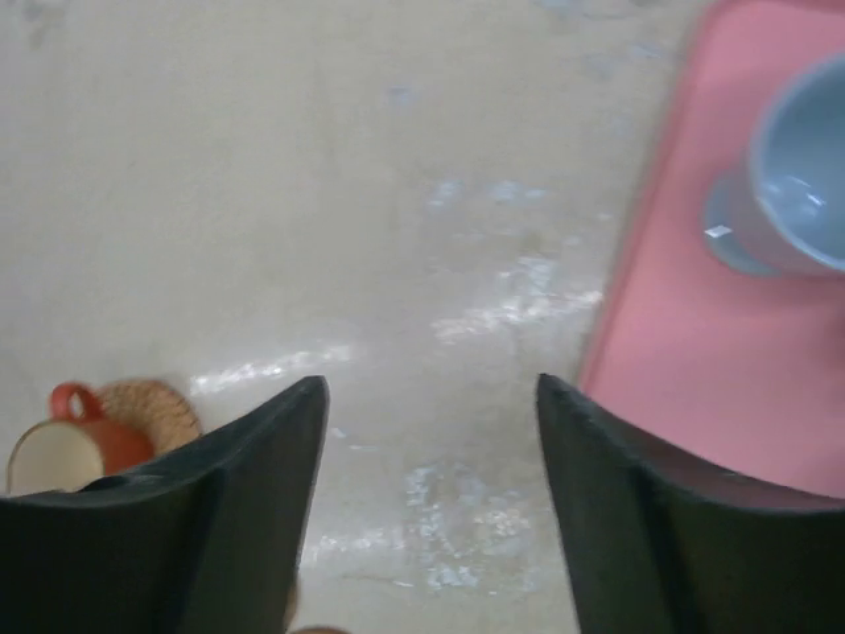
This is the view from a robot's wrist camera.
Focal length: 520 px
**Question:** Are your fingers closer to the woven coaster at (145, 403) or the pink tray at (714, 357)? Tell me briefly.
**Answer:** closer: the pink tray

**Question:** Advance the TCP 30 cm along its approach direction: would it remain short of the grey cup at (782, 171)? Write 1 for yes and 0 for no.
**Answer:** 0

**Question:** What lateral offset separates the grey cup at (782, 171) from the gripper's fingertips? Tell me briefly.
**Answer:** 17.2 cm right or so.

